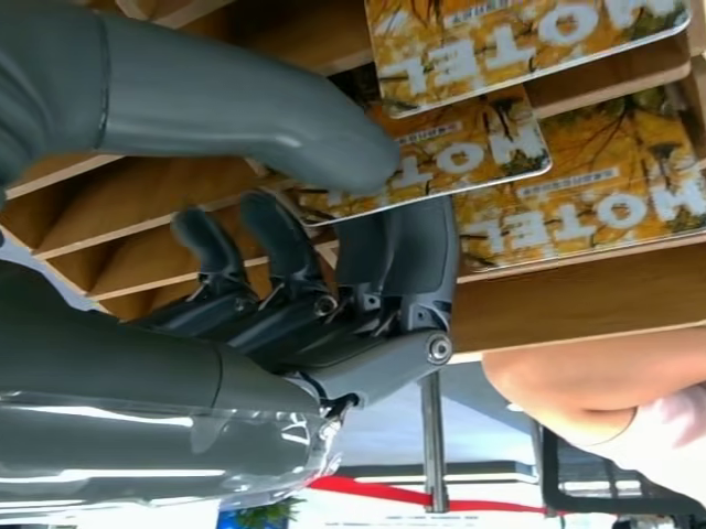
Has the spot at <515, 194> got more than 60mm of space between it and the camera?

yes

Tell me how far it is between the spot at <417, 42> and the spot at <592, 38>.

approximately 3.1cm

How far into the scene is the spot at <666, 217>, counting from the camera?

approximately 9.5cm

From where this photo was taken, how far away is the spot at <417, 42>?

approximately 9.0cm

